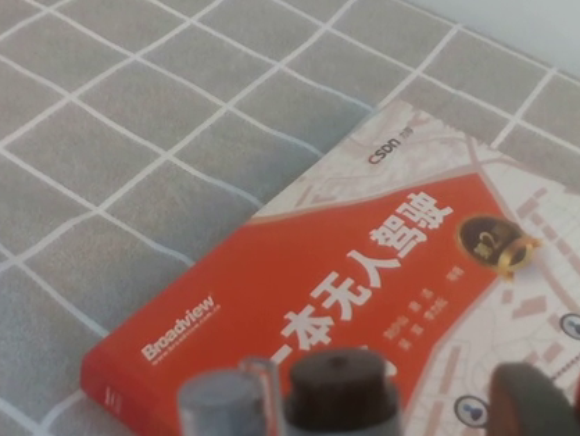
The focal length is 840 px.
Q: Could you estimate how far the spot at pixel (78,240) is from the camera?
A: 27.1 centimetres.
Q: Along the viewing direction, how far away is the spot at pixel (342,247)?
A: Roughly 26.7 centimetres.
Q: depth of the spot at pixel (58,164)
A: Its depth is about 29.5 centimetres.
